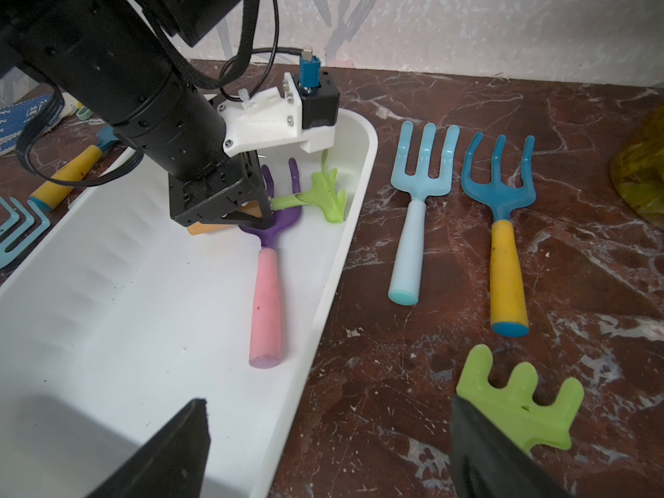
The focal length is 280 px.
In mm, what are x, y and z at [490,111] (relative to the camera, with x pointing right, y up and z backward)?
(211, 171, -378)

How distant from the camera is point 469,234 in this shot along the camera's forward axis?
0.285m

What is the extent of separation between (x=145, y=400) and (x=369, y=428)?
7.20 inches

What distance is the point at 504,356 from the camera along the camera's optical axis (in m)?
0.227

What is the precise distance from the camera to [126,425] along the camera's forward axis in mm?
218

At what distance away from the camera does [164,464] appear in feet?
0.226

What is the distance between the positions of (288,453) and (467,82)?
1.582 ft

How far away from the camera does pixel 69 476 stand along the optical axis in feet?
0.629

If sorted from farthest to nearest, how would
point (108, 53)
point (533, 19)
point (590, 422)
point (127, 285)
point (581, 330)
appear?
point (533, 19) → point (127, 285) → point (581, 330) → point (590, 422) → point (108, 53)

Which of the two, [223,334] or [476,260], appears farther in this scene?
[476,260]

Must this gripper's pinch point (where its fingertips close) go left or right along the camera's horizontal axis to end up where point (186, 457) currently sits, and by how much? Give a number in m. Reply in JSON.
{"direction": "left", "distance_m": 0.040}

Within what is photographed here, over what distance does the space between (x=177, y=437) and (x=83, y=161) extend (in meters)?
0.448

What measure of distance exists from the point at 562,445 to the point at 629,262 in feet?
0.563

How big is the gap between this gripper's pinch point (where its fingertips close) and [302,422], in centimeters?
14.0

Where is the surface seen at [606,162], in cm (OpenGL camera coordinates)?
(30.4, 9.0, -31.8)

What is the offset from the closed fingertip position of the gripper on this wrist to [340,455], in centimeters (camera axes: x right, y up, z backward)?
(0.8, -8.7, -10.6)

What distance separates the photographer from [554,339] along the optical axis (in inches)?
9.07

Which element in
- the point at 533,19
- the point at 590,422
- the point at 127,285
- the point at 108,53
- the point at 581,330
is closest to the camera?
the point at 108,53

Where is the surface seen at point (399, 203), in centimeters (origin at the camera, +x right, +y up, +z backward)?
(7.4, 4.7, -31.2)

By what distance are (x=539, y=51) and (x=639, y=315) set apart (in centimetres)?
36.3

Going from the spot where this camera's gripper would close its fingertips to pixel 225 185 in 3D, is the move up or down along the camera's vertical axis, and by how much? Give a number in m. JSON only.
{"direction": "up", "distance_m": 0.095}

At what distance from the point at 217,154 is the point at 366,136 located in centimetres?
13.6

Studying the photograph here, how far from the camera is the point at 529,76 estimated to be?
0.433 meters

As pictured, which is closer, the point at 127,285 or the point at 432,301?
the point at 432,301

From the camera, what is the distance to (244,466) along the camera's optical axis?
0.650ft

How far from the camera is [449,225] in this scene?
29.3 cm

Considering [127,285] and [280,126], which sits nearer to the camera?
[280,126]
